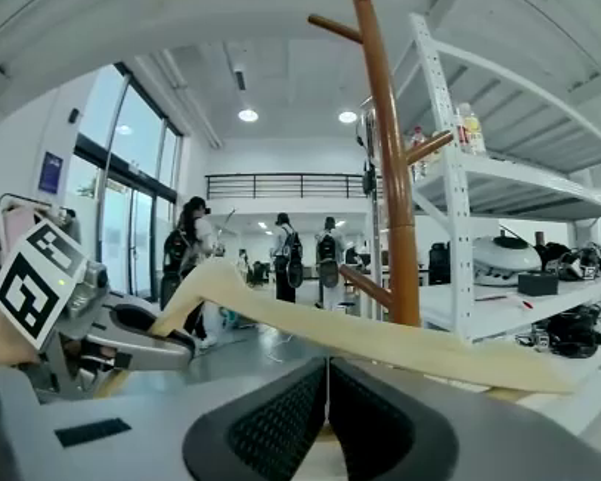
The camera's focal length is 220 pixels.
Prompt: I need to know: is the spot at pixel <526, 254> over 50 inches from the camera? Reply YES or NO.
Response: NO

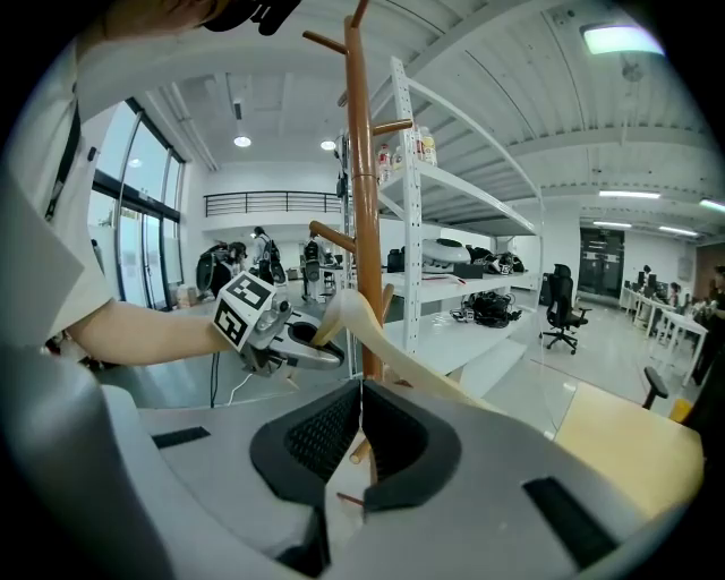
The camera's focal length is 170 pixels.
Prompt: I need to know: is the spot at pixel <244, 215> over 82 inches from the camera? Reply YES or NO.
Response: YES

